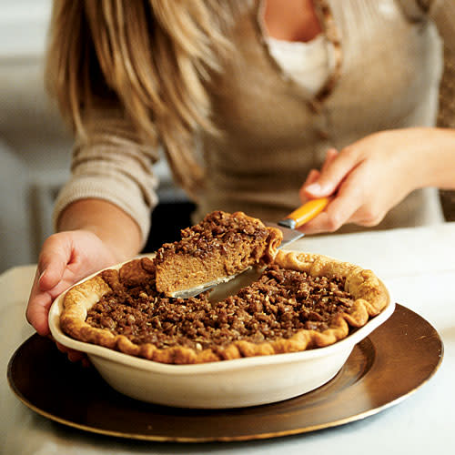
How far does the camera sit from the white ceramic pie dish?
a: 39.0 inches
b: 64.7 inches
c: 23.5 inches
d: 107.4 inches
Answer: c
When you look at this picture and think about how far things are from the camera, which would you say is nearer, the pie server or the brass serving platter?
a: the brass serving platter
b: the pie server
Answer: a
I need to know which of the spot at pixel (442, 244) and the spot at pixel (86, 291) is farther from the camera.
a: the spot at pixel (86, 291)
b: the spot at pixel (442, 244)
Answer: b
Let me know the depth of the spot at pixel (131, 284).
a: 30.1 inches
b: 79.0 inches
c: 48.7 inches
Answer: a
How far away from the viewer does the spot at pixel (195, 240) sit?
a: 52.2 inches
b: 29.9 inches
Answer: b
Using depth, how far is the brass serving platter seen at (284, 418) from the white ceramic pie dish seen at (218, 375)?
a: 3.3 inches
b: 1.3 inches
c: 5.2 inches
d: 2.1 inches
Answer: d
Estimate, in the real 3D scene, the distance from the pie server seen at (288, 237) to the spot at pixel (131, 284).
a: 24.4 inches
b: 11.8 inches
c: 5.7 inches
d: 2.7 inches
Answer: c
